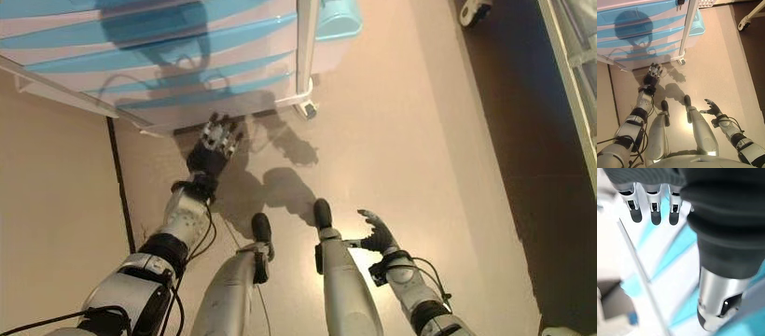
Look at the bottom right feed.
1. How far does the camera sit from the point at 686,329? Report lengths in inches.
9.5 in
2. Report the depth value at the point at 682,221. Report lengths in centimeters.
28.6 cm
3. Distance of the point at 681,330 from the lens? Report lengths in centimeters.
24.7 cm
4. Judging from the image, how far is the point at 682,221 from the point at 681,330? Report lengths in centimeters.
23.2 cm
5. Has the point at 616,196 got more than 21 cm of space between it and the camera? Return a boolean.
true
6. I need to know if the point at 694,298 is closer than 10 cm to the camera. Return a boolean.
false
